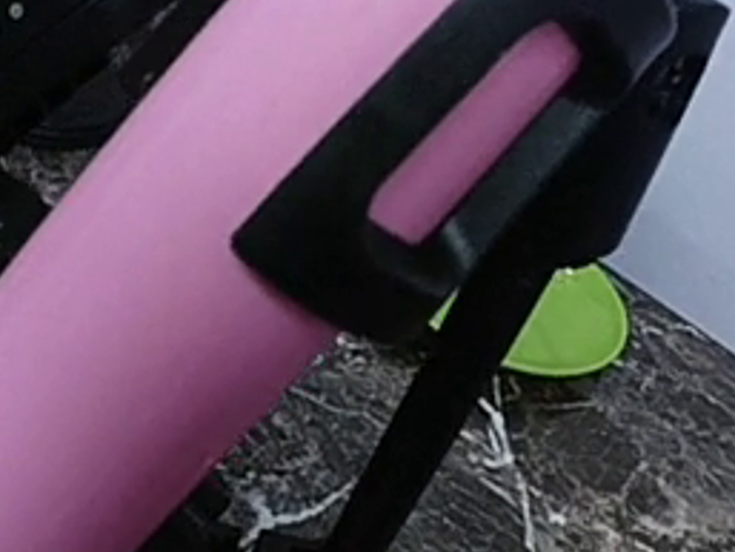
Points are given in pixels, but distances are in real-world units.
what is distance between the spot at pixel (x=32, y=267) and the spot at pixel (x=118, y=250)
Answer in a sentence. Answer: The spot at pixel (x=118, y=250) lies at a distance from the spot at pixel (x=32, y=267) of about 12mm.
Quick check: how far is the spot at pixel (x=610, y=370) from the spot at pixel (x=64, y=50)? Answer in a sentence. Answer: As the crow flies, the spot at pixel (x=610, y=370) to the spot at pixel (x=64, y=50) is 473mm.
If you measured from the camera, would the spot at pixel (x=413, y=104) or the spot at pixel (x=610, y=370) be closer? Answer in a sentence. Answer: The nearer to the camera, of the spot at pixel (x=413, y=104) and the spot at pixel (x=610, y=370), is the spot at pixel (x=413, y=104).
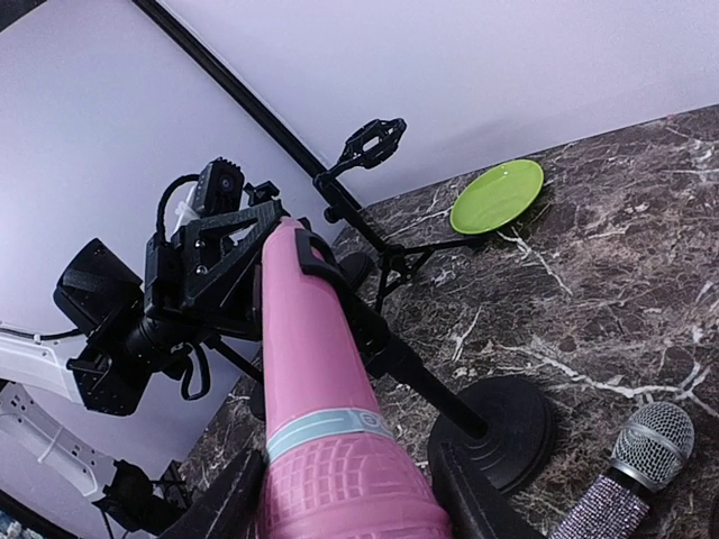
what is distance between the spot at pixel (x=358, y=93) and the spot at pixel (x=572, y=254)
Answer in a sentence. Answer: The spot at pixel (x=572, y=254) lies at a distance from the spot at pixel (x=358, y=93) of about 494mm.
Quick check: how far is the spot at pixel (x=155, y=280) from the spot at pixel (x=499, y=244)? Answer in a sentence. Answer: As the crow flies, the spot at pixel (x=155, y=280) to the spot at pixel (x=499, y=244) is 385mm.
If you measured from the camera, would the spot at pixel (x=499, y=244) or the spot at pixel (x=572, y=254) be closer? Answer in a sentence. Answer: The nearer to the camera, of the spot at pixel (x=499, y=244) and the spot at pixel (x=572, y=254), is the spot at pixel (x=572, y=254).
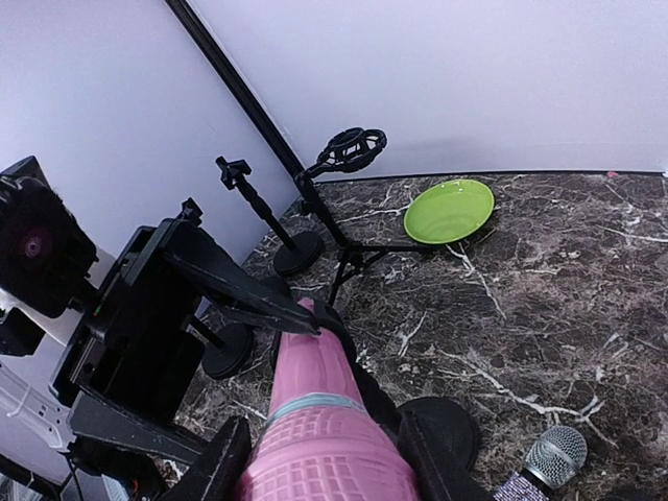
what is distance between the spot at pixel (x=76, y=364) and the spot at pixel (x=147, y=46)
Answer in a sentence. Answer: The spot at pixel (x=147, y=46) lies at a distance from the spot at pixel (x=76, y=364) of about 767mm.
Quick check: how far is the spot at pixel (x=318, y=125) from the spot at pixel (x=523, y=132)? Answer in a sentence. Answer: As the crow flies, the spot at pixel (x=318, y=125) to the spot at pixel (x=523, y=132) is 445mm.
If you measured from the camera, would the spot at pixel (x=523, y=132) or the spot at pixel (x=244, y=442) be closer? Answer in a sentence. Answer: The nearer to the camera, of the spot at pixel (x=523, y=132) and the spot at pixel (x=244, y=442), is the spot at pixel (x=244, y=442).
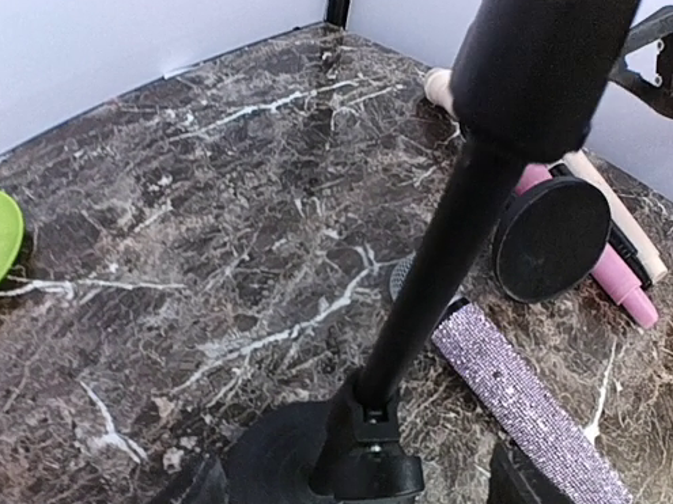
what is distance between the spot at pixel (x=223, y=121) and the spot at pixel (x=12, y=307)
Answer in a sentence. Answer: The spot at pixel (x=12, y=307) lies at a distance from the spot at pixel (x=223, y=121) of about 294mm.
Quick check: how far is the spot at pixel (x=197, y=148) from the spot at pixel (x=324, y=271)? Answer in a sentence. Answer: As the crow flies, the spot at pixel (x=197, y=148) to the spot at pixel (x=324, y=271) is 194mm.
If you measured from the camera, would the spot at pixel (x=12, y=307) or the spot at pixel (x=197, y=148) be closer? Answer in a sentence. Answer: The nearer to the camera, of the spot at pixel (x=12, y=307) and the spot at pixel (x=197, y=148), is the spot at pixel (x=12, y=307).
